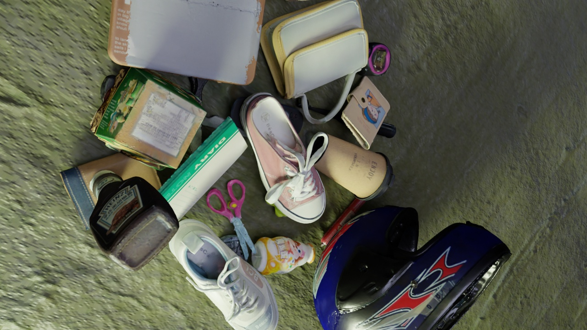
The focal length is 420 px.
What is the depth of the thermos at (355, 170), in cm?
73.3
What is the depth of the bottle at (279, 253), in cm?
72.6
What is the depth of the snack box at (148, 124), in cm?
51.9
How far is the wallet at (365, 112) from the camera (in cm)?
72.9
